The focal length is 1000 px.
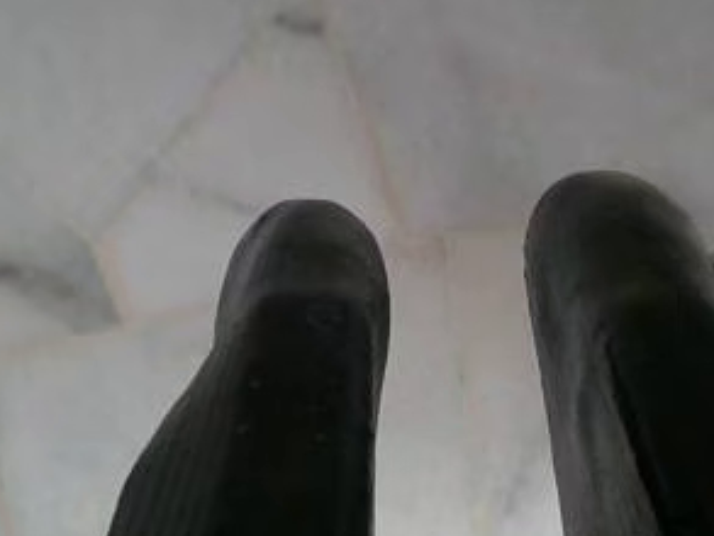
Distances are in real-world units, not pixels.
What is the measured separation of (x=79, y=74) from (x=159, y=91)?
55 mm

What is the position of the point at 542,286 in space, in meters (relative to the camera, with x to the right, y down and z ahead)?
(0.017, 0.002, 0.093)

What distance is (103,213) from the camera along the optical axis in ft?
2.125

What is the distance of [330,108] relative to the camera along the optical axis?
0.620m

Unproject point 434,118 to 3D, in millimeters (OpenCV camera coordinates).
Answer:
(48, -94, 612)

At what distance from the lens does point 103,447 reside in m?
0.666

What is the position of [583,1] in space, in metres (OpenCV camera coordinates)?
(0.139, -0.164, 0.593)

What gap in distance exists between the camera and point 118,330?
65.5 centimetres

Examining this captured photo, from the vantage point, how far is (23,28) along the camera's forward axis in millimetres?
642

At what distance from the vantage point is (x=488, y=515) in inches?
25.00

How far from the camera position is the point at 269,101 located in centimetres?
62.5

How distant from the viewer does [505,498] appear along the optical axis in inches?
24.90

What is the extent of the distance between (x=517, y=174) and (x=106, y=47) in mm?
276

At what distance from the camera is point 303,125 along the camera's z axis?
2.046ft

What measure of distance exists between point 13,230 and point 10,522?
7.65 inches

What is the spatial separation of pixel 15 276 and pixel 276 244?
0.609m

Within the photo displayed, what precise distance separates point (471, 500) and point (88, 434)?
0.825ft
